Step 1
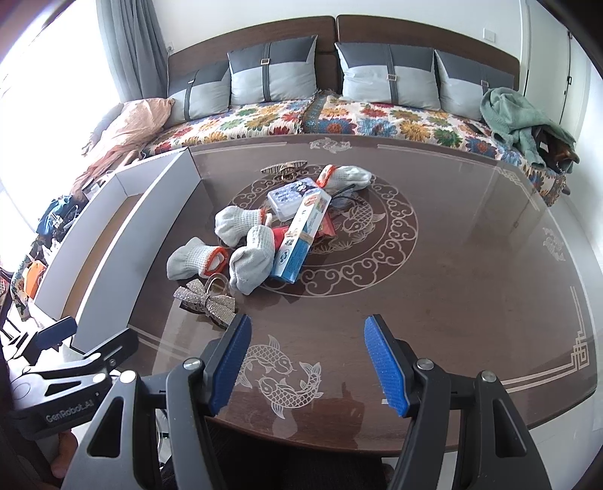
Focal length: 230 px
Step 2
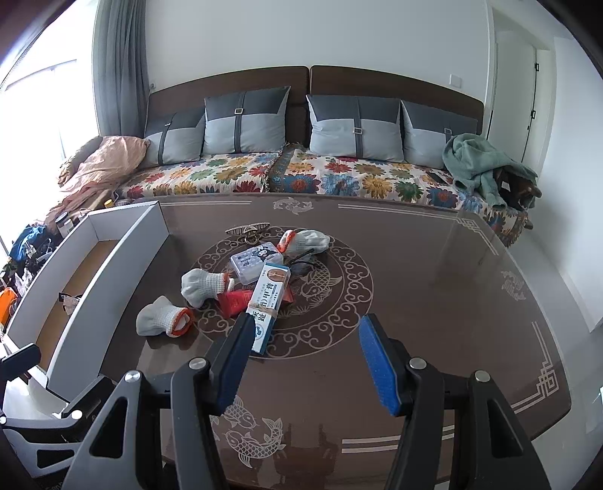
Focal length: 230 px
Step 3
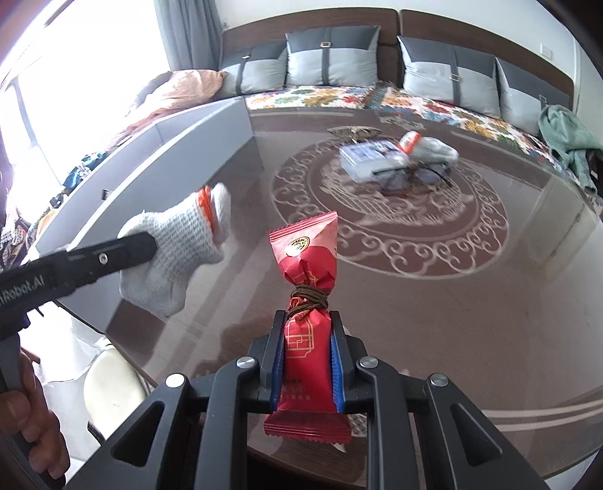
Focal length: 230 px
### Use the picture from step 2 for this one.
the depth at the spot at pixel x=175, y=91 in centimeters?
120.1 centimeters.

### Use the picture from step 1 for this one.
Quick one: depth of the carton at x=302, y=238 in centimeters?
31.1 centimeters.

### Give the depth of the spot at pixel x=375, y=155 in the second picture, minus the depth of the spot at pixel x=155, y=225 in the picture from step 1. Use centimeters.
80.8 centimeters.

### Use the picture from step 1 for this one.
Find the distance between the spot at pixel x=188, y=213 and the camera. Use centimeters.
46.5 centimeters.

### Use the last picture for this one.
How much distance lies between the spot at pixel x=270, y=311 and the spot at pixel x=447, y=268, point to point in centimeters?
18.5 centimeters.

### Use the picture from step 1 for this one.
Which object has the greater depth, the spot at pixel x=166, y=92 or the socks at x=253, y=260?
The spot at pixel x=166, y=92.

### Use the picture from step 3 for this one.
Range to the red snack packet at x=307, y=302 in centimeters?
11.5 centimeters.

